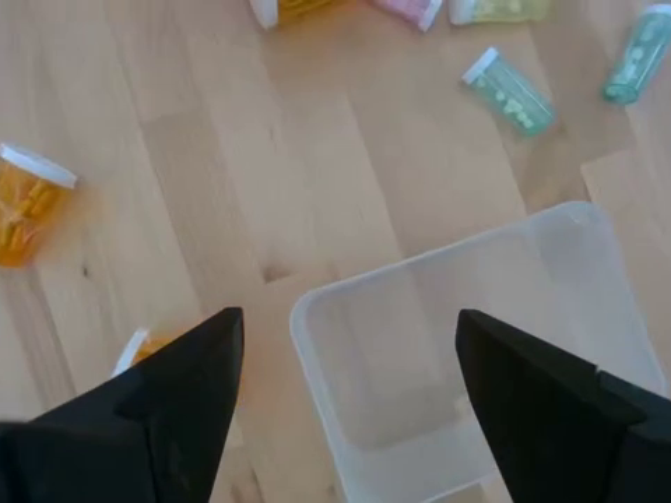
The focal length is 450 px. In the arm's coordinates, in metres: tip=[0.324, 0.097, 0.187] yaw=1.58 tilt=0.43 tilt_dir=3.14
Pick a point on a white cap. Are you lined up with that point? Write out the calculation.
White cap: pixel (18, 155)
Spot straight below the gripper: (325, 299)
Gap right in the image ≈ -0.177 m
Gap up in the image ≈ 0.085 m
Image right, in the arm's axes = (cos(yaw), sin(yaw)) = (cos(1.58), sin(1.58)) = (-0.009, 1.000)
Image up, in the arm's axes = (-sin(yaw), cos(yaw)) = (-1.000, -0.009)
Move = gap right × image right + gap up × image up = -0.177 × (-0.009, 1.000) + 0.085 × (-1.000, -0.009) = (-0.083, -0.178) m
New position = tip + move = (0.324, 0.097) + (-0.083, -0.178) = (0.241, -0.081) m
Distance to move = √((-0.083)² + (-0.178)²) = 0.196 m
Lined up (within 0.02 m)? 0.196 ≥ 0.02, so no
